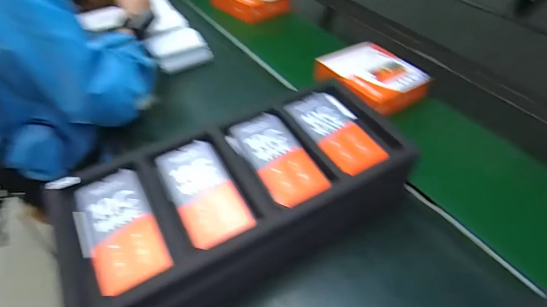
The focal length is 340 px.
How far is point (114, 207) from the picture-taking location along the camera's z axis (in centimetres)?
44.8

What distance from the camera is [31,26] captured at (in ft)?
1.681

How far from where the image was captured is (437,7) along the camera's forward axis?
172.4cm

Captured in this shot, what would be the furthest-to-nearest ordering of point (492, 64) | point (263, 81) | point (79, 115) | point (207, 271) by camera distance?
1. point (492, 64)
2. point (263, 81)
3. point (79, 115)
4. point (207, 271)

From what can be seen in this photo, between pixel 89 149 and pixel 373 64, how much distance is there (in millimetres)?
667

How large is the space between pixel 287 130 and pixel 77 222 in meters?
0.319

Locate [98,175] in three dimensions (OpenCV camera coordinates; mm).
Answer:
(-249, 31, 482)

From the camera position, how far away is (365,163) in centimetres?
48.9

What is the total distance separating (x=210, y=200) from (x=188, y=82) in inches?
17.95

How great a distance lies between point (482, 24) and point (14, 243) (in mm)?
2075

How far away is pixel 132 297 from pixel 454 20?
6.083 feet

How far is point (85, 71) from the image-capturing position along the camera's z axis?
587 millimetres

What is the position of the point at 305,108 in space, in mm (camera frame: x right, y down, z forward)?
(54, -76, 571)

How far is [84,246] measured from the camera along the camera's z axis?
42.1cm

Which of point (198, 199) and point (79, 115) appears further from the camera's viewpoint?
point (79, 115)

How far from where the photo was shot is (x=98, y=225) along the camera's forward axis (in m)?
0.431

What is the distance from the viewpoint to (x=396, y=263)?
1.679ft

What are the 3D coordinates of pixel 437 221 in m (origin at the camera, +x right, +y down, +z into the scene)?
(0.264, 0.110, 0.544)

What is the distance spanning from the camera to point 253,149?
51.4cm

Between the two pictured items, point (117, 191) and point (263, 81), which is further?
point (263, 81)

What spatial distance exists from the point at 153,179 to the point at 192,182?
0.056 m

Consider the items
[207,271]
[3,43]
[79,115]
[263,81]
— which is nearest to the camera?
[207,271]

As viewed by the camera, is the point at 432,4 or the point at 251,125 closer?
the point at 251,125
